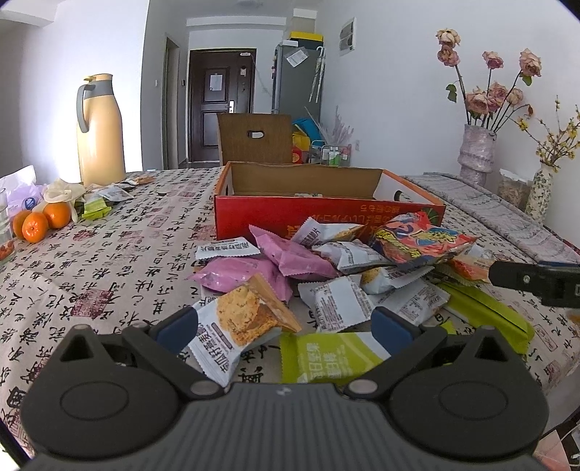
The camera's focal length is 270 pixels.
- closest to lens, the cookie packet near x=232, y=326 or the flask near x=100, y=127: the cookie packet
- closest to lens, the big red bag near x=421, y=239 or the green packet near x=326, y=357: the green packet
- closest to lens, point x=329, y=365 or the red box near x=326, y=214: point x=329, y=365
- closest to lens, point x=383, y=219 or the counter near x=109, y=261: the counter near x=109, y=261
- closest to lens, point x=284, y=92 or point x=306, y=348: point x=306, y=348
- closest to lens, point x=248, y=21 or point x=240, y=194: point x=240, y=194
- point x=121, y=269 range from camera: 0.277m
